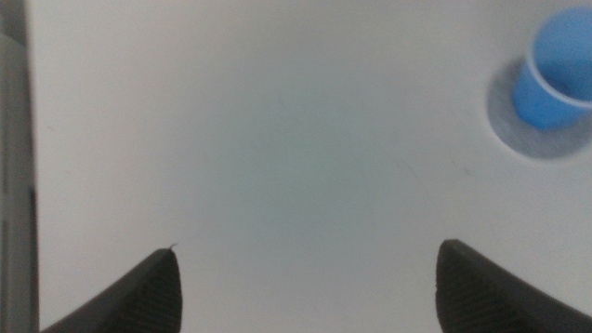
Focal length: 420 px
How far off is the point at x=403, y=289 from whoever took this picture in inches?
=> approx. 12 inches
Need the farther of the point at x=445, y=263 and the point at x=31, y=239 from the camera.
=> the point at x=31, y=239
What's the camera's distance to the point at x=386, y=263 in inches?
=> approx. 13 inches
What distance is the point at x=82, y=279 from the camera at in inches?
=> approx. 14 inches
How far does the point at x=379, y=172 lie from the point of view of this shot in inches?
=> approx. 14 inches
